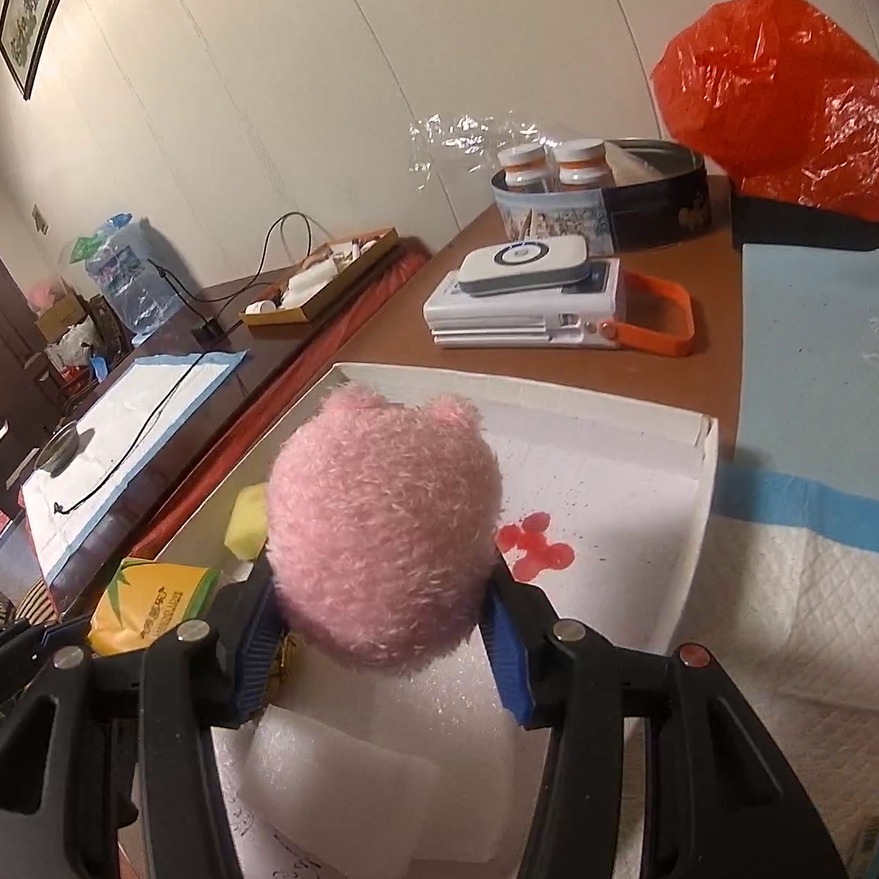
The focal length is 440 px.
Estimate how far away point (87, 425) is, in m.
0.89
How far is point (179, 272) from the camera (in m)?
1.45
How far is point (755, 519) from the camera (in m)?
0.15
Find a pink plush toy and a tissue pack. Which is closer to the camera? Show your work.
Pink plush toy: pixel (383, 528), depth ≈ 8.9 cm
Tissue pack: pixel (153, 603), depth ≈ 14.9 cm
Compare the depths: 8.9 < 14.9
Closer to the camera: pink plush toy
